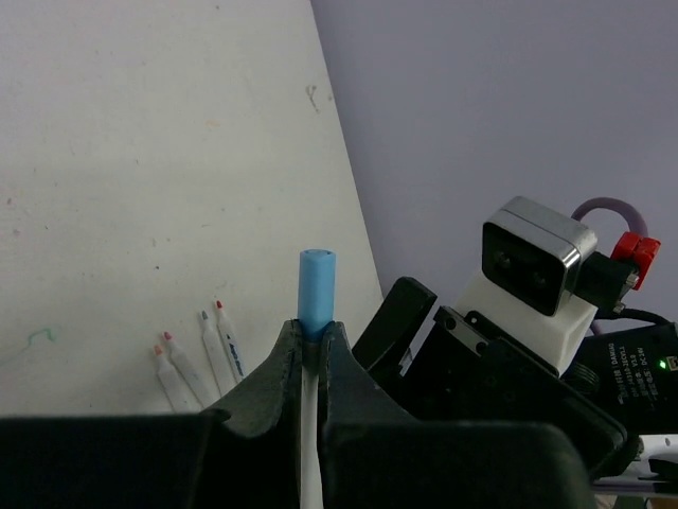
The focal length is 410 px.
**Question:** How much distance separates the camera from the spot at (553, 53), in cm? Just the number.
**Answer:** 62.4

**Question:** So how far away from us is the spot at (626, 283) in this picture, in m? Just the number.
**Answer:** 0.168

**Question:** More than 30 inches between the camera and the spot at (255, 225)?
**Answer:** No.

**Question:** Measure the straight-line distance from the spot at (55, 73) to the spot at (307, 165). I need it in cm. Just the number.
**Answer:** 34.0

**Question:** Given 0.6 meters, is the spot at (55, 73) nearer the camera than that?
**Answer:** Yes.

